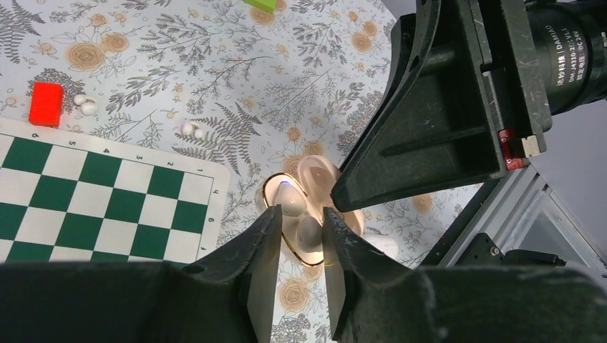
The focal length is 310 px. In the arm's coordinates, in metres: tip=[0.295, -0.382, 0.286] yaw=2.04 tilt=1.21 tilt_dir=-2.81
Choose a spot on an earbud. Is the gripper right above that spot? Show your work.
Earbud: pixel (289, 198)
Spot straight below the gripper: (299, 214)
Offset right in the image ≈ -0.005 m
Offset up in the image ≈ 0.007 m
Image right, in the arm's axes = (cos(yaw), sin(yaw)) = (cos(2.04), sin(2.04)) = (-0.452, 0.892)
Image up, in the arm's axes = (-sin(yaw), cos(yaw)) = (-0.892, -0.452)
Move = offset right * image right + offset up * image up = -0.005 * (-0.452, 0.892) + 0.007 * (-0.892, -0.452) = (-0.004, -0.008) m
Goal = tip + move = (0.295, -0.382) + (-0.004, -0.008) = (0.291, -0.390) m
Length of the move = sqrt((-0.004)^2 + (-0.008)^2) = 0.009 m
Lined up (within 0.02 m)? 0.009 < 0.02, so yes
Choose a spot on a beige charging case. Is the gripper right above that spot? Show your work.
Beige charging case: pixel (319, 173)
Spot straight below the gripper: (299, 214)
Offset right in the image ≈ 0.013 m
Offset up in the image ≈ 0.023 m
Image right, in the arm's axes = (cos(yaw), sin(yaw)) = (cos(2.04), sin(2.04)) = (-0.452, 0.892)
Image up, in the arm's axes = (-sin(yaw), cos(yaw)) = (-0.892, -0.452)
Move = offset right * image right + offset up * image up = 0.013 * (-0.452, 0.892) + 0.023 * (-0.892, -0.452) = (-0.026, 0.001) m
Goal = tip + move = (0.295, -0.382) + (-0.026, 0.001) = (0.269, -0.381) m
Length of the move = sqrt((-0.026)^2 + 0.001^2) = 0.026 m
Lined up (within 0.02 m)? 0.026 >= 0.02, so no
